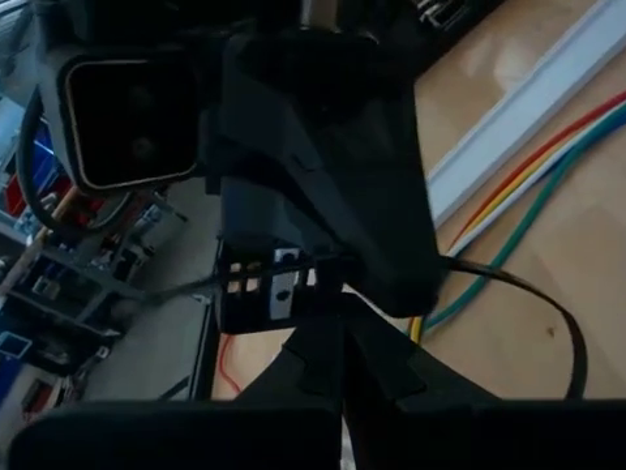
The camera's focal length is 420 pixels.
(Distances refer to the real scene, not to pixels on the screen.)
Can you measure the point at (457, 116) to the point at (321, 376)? 0.377 metres.
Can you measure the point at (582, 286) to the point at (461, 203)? 0.116 metres.
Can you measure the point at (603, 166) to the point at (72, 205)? 3.902 metres.
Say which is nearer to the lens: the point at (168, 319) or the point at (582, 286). The point at (582, 286).
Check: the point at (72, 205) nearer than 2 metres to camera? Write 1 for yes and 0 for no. 0
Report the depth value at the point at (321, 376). 0.064 metres.
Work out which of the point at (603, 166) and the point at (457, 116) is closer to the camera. The point at (603, 166).
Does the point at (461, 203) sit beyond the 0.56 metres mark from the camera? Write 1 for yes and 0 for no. 0
